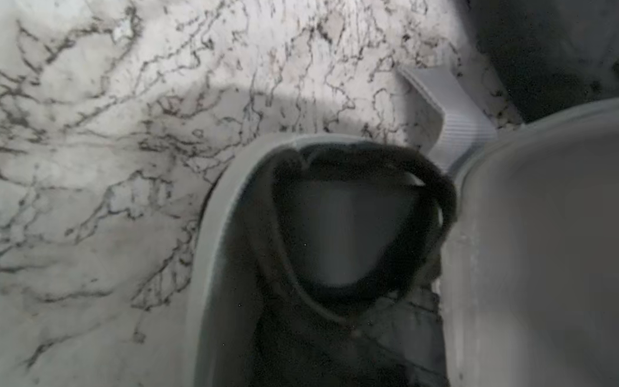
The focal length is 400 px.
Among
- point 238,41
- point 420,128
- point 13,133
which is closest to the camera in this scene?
point 13,133

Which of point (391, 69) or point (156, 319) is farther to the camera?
point (391, 69)

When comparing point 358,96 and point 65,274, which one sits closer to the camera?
point 65,274

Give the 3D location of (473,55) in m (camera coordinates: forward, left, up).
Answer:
(0.144, -0.059, 0.047)

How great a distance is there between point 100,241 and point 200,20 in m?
0.06

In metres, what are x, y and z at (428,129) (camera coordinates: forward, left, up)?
(0.136, -0.040, 0.020)

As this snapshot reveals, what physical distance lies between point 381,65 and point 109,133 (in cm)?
8.5

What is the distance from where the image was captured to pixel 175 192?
0.11m

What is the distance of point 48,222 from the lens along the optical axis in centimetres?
9.6

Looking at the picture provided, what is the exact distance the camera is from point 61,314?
0.316 feet

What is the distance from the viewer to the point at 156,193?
0.345 feet

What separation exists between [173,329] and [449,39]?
0.414 ft

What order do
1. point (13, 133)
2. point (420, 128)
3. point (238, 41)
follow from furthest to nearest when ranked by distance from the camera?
point (420, 128) → point (238, 41) → point (13, 133)

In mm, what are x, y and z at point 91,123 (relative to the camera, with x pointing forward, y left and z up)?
(100, 57, 17)

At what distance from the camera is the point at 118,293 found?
10.1 centimetres

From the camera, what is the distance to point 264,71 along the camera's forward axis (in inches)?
4.60

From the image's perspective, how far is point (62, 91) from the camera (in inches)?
3.85

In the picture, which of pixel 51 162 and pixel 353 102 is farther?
pixel 353 102

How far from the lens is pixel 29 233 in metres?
0.10

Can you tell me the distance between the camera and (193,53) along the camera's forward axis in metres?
0.11

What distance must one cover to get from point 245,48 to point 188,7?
1.9 centimetres

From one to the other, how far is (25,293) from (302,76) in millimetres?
92
